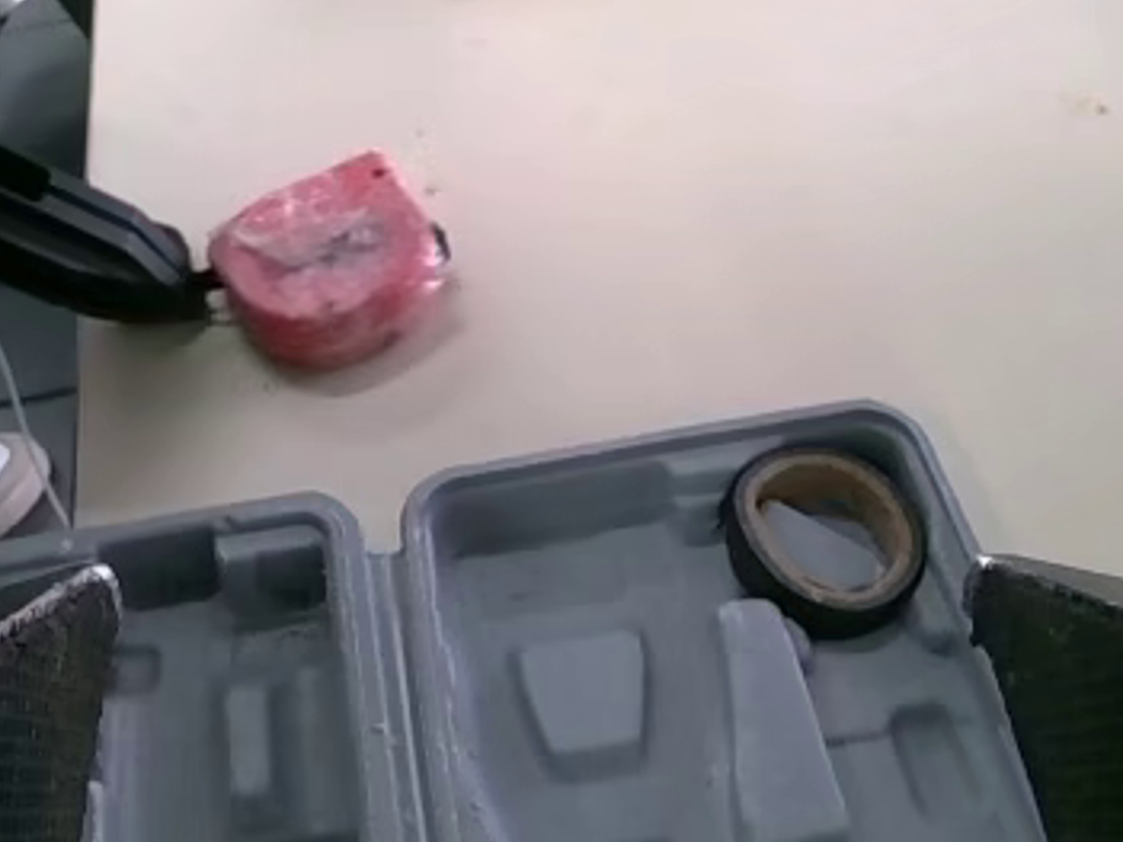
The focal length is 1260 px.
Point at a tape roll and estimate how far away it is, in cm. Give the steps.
Location: (814, 481)
Endpoints: (737, 480), (908, 594)
Size in pixels = √((908 - 737)² + (594 - 480)²) = 206 px
Actual size ≈ 4.4 cm
Depth = focal length · actual size / size in pixels = 1260 · 4.4 / 206 = 26.9 cm
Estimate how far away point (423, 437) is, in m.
0.322
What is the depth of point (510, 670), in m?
0.275
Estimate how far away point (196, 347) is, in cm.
35.1
